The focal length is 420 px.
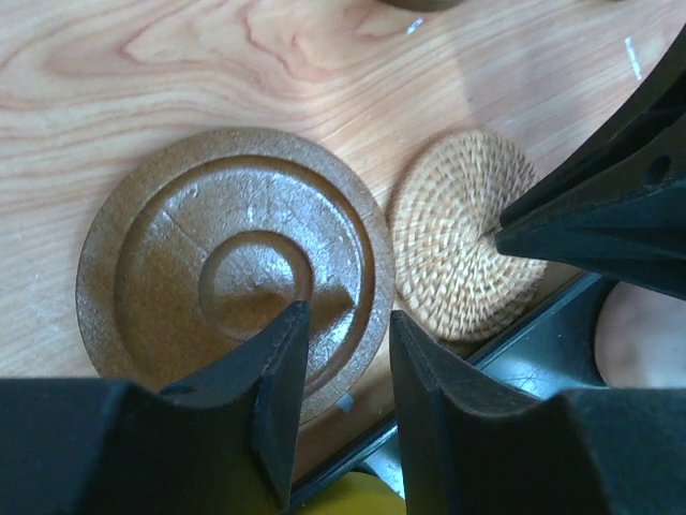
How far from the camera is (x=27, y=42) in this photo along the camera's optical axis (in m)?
0.116

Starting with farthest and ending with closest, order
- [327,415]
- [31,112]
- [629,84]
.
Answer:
1. [629,84]
2. [327,415]
3. [31,112]

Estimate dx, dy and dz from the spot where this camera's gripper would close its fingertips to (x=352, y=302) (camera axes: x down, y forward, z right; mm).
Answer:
(-2, 16, 2)

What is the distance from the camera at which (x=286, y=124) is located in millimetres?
153

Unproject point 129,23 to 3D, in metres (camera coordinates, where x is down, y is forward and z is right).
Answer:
(-0.073, 0.126, -0.067)

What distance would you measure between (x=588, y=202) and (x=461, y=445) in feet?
0.390

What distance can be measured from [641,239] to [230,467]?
0.149 meters

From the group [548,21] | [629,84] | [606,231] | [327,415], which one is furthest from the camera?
[629,84]

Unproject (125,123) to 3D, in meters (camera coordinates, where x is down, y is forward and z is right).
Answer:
(-0.043, 0.130, -0.070)

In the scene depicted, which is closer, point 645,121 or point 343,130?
point 645,121

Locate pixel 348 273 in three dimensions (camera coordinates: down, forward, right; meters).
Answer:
(0.005, 0.165, 0.000)

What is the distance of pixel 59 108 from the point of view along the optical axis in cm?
12.1

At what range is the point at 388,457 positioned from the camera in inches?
7.39

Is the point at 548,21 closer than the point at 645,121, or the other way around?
the point at 645,121

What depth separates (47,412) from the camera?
0.107ft

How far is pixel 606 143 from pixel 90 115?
0.168 meters

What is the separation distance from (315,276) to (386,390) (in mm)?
66

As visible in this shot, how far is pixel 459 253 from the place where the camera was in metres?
0.195

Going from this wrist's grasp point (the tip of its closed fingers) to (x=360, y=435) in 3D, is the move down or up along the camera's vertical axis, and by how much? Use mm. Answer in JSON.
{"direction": "down", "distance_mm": 57}

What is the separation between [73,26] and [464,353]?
0.645 ft

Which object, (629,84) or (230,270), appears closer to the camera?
(230,270)

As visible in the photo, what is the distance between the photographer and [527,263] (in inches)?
8.47

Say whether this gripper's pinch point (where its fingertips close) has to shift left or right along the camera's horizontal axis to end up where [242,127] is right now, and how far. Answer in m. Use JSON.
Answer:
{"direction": "left", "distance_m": 0.037}

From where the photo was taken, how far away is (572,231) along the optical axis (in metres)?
0.156

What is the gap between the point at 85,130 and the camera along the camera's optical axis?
0.125 meters

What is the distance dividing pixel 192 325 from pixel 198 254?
0.078 ft

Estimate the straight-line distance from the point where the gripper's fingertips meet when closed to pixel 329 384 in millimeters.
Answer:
37
